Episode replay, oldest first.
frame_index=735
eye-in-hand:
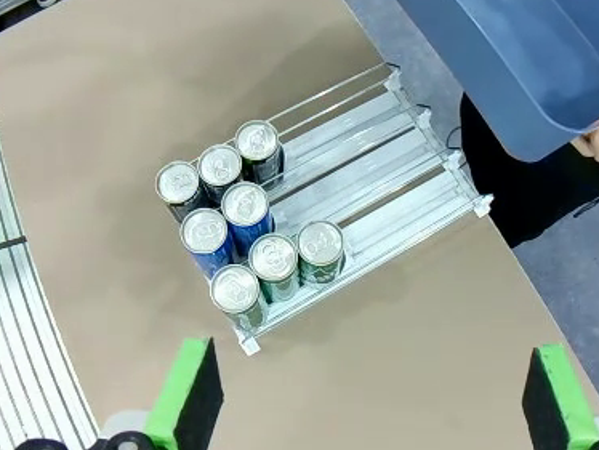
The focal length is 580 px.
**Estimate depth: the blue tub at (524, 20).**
Somewhere near 59 cm.

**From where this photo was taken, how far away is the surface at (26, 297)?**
That's 88 cm.

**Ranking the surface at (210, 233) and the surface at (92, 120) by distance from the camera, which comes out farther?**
Looks like the surface at (92, 120).

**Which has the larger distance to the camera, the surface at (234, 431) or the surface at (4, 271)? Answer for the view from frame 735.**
The surface at (4, 271) is farther.

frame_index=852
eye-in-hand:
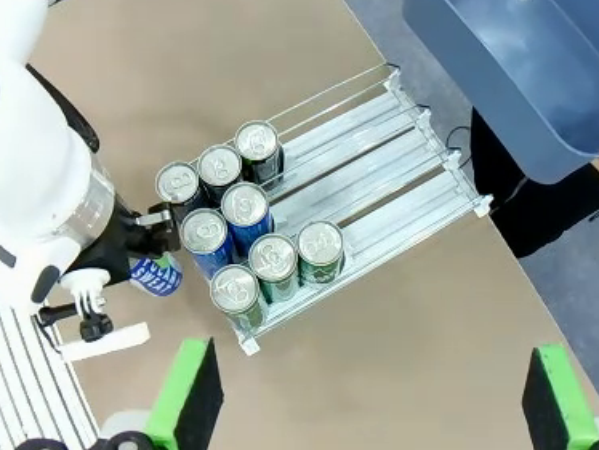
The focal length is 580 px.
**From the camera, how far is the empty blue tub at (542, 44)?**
It's 60 cm away.

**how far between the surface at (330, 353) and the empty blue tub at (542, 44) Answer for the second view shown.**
46 cm

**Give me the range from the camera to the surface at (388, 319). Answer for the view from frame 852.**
I'd estimate 72 cm.

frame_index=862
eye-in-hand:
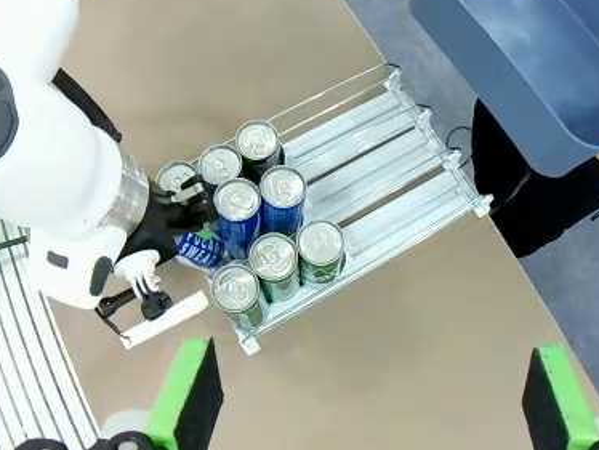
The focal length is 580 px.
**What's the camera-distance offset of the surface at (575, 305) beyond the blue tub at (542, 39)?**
106 cm more distance.

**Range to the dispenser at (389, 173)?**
Depth: 78 cm.

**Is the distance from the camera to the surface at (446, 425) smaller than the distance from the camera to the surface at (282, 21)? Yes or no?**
Yes

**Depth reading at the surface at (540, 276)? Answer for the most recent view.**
That's 169 cm.

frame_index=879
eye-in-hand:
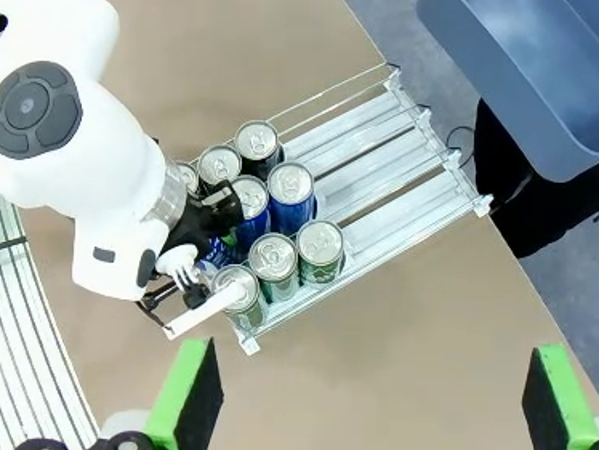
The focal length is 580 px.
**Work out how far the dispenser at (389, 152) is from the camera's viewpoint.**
Looks like 79 cm.

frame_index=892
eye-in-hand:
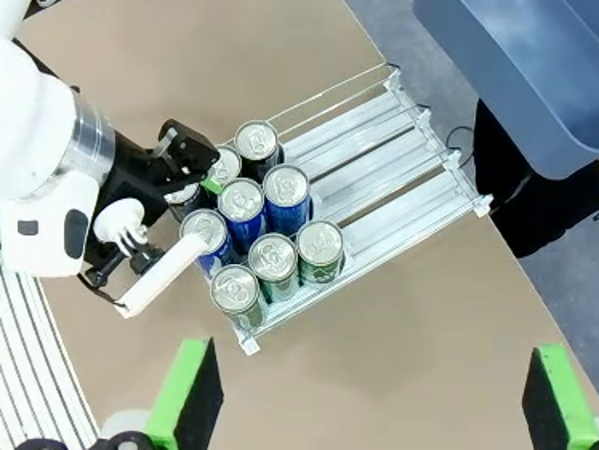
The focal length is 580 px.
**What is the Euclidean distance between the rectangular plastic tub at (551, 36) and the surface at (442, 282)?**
Around 34 cm.

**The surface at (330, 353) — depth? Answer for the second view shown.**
About 71 cm.

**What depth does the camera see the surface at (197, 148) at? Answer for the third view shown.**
The camera is 81 cm from the surface at (197, 148).

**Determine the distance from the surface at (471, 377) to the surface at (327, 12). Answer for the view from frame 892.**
The distance is about 59 cm.

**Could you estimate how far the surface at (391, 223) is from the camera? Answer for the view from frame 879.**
Depth: 76 cm.

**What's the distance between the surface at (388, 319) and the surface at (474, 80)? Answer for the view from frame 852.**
My estimate is 32 cm.

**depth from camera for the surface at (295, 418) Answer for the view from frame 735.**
Roughly 69 cm from the viewpoint.

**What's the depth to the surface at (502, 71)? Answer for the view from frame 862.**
Around 51 cm.

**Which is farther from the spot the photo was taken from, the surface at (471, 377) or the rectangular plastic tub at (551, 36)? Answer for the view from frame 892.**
The farther one is the surface at (471, 377).

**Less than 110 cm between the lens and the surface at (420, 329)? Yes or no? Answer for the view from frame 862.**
Yes

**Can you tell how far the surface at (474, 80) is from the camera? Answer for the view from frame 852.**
Maybe 55 cm.

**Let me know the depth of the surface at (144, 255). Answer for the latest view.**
Roughly 40 cm from the viewpoint.

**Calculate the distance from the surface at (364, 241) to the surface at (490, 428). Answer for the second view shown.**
They're about 30 cm apart.

